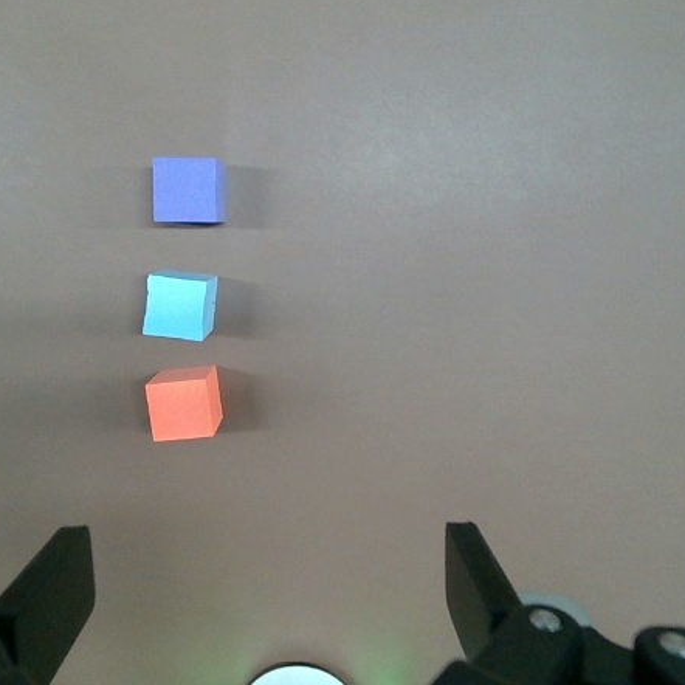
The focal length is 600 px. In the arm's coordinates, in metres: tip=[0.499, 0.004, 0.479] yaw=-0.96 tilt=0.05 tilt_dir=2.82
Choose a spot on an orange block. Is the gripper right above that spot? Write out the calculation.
Orange block: at (183, 397)
Spot straight below the gripper: (313, 305)
Offset right in the image: about -0.128 m
Offset up in the image: about -0.081 m
Image right, in the arm's axes = (cos(yaw), sin(yaw)) = (cos(-0.96), sin(-0.96)) = (0.574, -0.819)
Image up, in the arm's axes = (-sin(yaw), cos(yaw)) = (0.819, 0.574)
Move = offset right * image right + offset up * image up = -0.128 * (0.574, -0.819) + (-0.081) * (0.819, 0.574) = (-0.140, 0.058) m
Target = tip + move = (0.499, 0.004) + (-0.140, 0.058) = (0.359, 0.062) m
Length of the move = sqrt((-0.140)^2 + 0.058^2) = 0.152 m
Lined up (within 0.02 m)? 0.152 >= 0.02, so no
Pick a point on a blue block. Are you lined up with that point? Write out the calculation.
Blue block: at (189, 185)
Spot straight below the gripper: (313, 305)
Offset right in the image: about -0.111 m
Offset up in the image: about 0.123 m
Image right, in the arm's axes = (cos(yaw), sin(yaw)) = (cos(-0.96), sin(-0.96)) = (0.574, -0.819)
Image up, in the arm's axes = (-sin(yaw), cos(yaw)) = (0.819, 0.574)
Move = offset right * image right + offset up * image up = -0.111 * (0.574, -0.819) + 0.123 * (0.819, 0.574) = (0.037, 0.162) m
Target = tip + move = (0.499, 0.004) + (0.037, 0.162) = (0.536, 0.166) m
Length of the move = sqrt(0.037^2 + 0.162^2) = 0.166 m
Lined up (within 0.02 m)? 0.166 >= 0.02, so no
